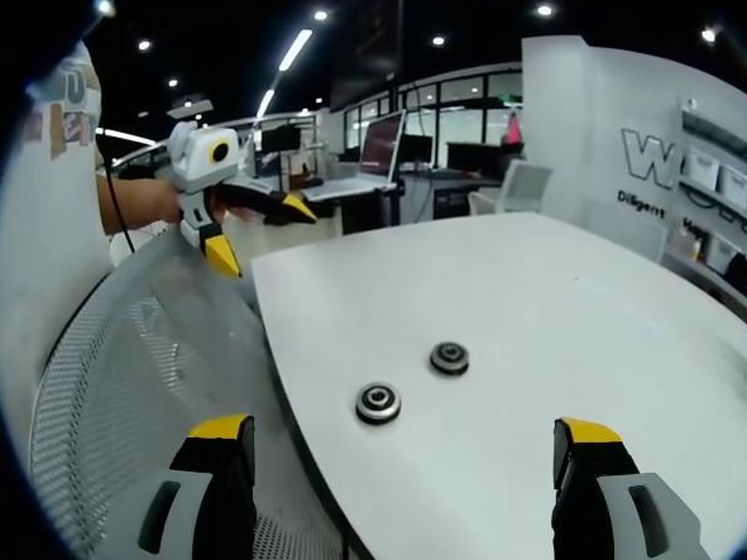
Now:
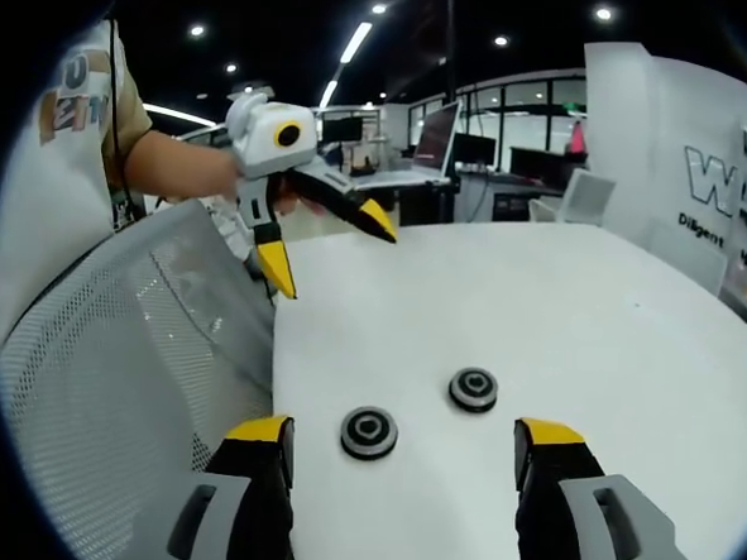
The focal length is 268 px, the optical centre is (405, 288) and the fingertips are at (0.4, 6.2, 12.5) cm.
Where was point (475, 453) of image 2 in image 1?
[462, 405]
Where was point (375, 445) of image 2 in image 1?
[386, 410]
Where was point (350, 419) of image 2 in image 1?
[363, 392]
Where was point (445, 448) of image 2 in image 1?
[438, 405]
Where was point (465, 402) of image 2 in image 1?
[445, 367]
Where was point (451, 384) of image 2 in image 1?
[432, 356]
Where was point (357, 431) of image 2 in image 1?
[369, 401]
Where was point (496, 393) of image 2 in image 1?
[468, 358]
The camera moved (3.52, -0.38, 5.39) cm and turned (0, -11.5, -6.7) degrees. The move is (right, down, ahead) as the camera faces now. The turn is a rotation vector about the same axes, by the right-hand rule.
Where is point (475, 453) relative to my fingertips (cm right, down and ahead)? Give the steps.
Match in image 1: (462, 405)
Lens distortion: too large to triangulate
Depth by eye ≈ 17.4 cm
Right of the camera ≈ 5.5 cm
Down from the camera ≈ 12.8 cm
From the fingertips = (right, down, depth) - fingertips = (5.5, 12.8, 17.4) - (0.4, 6.2, 12.5) = (5.1, 6.6, 4.9) cm
Would closing now pinch that exact spot? no
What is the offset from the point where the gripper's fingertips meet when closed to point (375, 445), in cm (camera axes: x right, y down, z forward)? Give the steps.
Match in image 1: (386, 410)
Lens distortion: noticeable, but triangulation still works here
Without the rotation = (386, 410) rotated by (0, 11.5, 6.7) degrees = (426, 410)
Shift in x = 426 - 375 = 51 px
Pixels from centre = 426 - 405 = 21 px
Depth = (focal length * move right - pixels from centre * move ahead) / shift = (268 * 3.52 - 21 * 5.39) / 51 = (943.36 - 113.19) / 51 = 830.17 / 51 = 16.3 cm
Right of the camera ≈ -2.0 cm
Down from the camera ≈ 11.0 cm
From the fingertips = (right, down, depth) - fingertips = (-2.0, 11.0, 16.3) - (0.4, 6.2, 12.5) = (-2.4, 4.8, 3.8) cm
Would closing now pinch that exact spot? no
